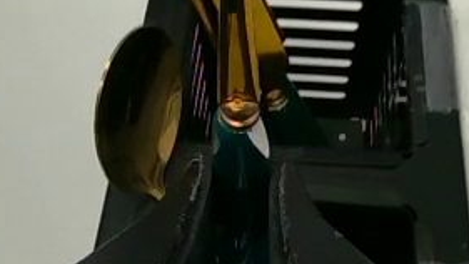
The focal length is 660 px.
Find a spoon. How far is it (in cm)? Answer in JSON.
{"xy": [141, 94], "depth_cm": 16.4}
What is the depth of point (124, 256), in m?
0.090
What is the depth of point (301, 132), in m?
0.253
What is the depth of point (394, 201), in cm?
19.1
